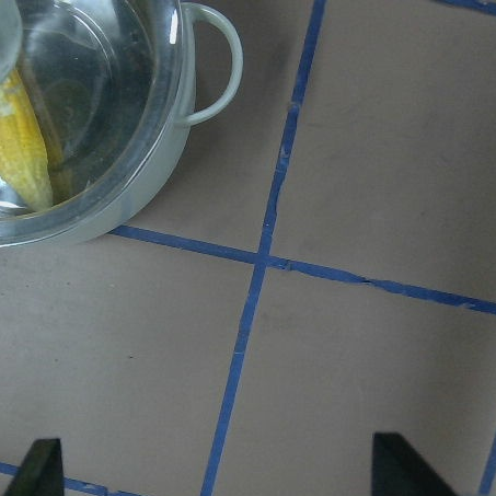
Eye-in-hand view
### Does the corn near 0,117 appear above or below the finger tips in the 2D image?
above

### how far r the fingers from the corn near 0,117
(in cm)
27.7 cm

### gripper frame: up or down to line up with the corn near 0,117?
up

